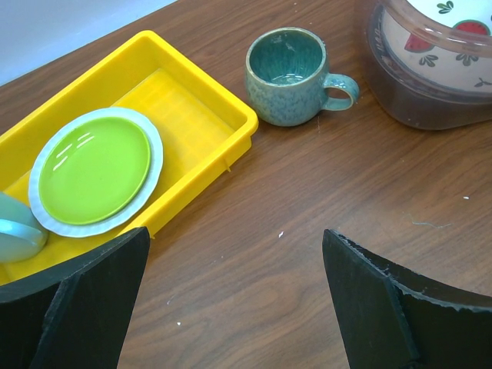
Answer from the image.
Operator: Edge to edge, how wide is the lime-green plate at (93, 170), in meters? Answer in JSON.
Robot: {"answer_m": 0.148}
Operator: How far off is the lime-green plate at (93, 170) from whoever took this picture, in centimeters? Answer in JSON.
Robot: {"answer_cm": 38.0}
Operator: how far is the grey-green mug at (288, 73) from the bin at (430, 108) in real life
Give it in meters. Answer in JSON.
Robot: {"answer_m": 0.186}
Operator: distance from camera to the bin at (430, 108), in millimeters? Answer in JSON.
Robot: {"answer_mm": 333}
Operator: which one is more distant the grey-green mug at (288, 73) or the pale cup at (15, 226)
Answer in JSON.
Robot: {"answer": "grey-green mug"}
